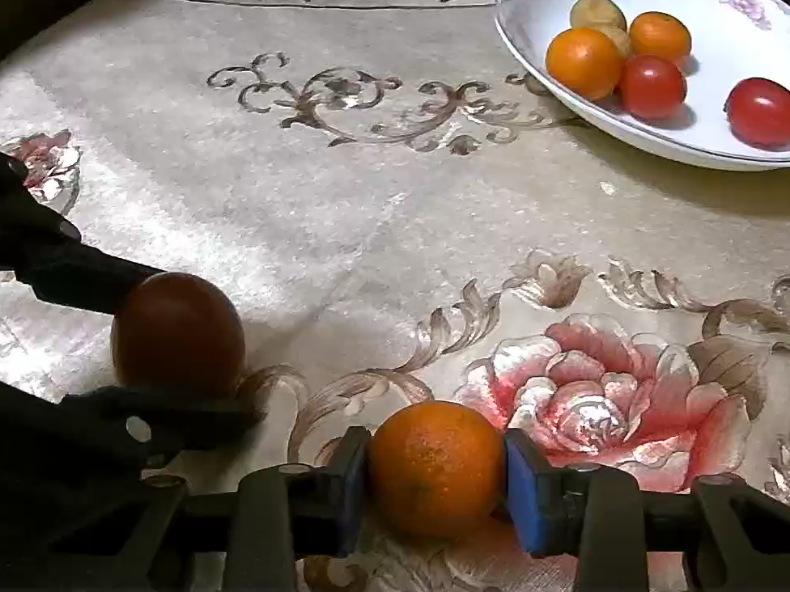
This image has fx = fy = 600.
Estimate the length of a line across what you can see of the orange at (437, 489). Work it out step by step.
True size ≈ 3.2 cm
Endpoints: (437, 400), (437, 542)
Apparent size = 542 - 400 = 142 px
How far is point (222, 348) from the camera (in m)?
0.151
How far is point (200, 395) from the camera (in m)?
0.146
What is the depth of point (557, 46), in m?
0.227
